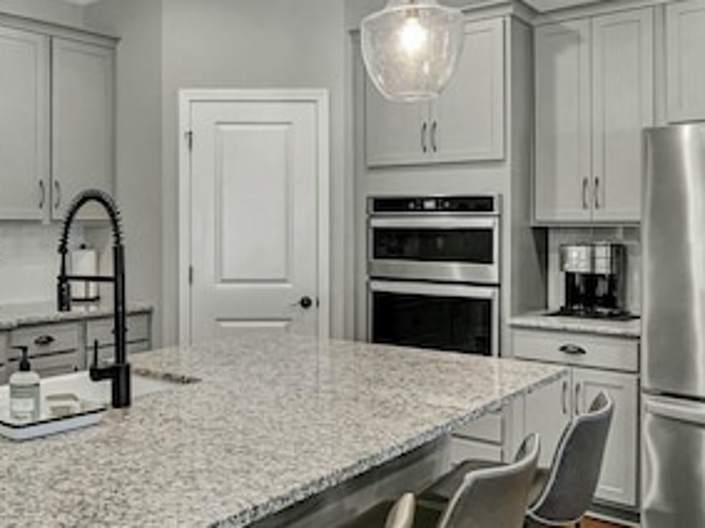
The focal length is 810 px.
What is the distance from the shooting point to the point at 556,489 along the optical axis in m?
2.22

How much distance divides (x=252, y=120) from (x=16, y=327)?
1.71 m

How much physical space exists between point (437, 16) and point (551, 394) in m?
2.23

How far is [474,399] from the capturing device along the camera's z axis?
221cm

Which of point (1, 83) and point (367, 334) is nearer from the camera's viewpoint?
point (1, 83)

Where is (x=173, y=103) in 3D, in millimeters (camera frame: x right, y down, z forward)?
(-1000, -896, 4394)

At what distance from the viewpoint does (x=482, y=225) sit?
4.31 meters

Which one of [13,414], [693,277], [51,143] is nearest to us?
[13,414]

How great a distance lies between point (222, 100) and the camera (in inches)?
174

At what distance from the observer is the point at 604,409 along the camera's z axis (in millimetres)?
2307

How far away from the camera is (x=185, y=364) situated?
2519mm

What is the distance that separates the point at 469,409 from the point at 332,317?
2.48 m

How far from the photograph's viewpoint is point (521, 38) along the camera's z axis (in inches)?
172

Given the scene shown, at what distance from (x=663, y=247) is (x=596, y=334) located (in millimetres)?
574

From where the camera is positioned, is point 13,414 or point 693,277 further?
point 693,277

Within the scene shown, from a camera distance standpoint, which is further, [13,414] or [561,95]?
[561,95]

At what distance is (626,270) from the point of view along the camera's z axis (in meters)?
4.48

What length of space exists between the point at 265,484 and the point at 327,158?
10.6 feet

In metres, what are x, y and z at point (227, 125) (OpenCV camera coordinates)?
(-0.70, -0.77, 4.43)

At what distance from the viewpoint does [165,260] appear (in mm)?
4414

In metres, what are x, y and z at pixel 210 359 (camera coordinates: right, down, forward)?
(-0.47, 0.31, 2.62)

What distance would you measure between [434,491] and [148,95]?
9.66 ft

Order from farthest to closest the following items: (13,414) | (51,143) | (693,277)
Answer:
(51,143)
(693,277)
(13,414)
